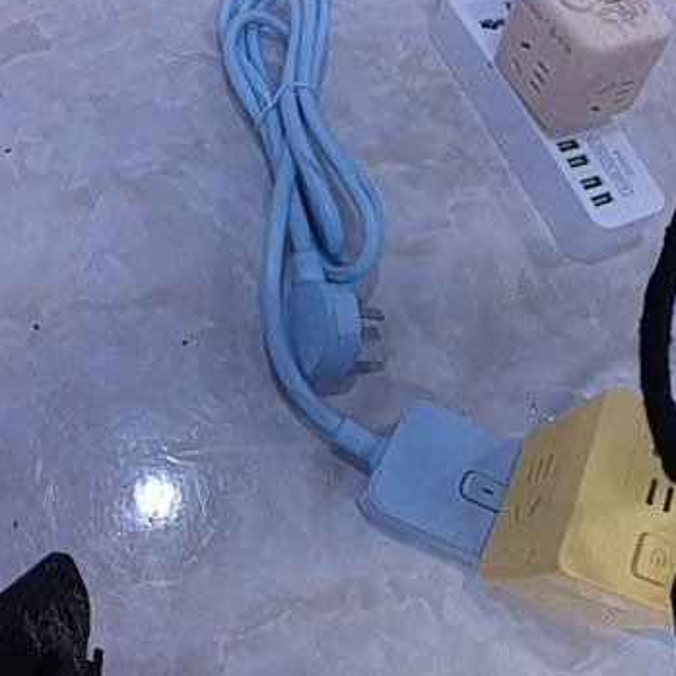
Q1. Printing this photo line by line beginning at the top, would the beige cube near <587, 37> start printing earlier than the white power strip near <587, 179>?
A1. yes

Q2. Suppose the white power strip gets nudged to the left in the picture; would it end up more centred?
A2. yes

Q3. Suppose a hand presses on the camera-view left side of the white power strip and shoves it sideways; will the white power strip go away from the gripper or toward the gripper?
A3. away from the gripper

Q4. Does dragging the beige cube near <587, 37> rightward take it away from the middle of the image?
A4. yes

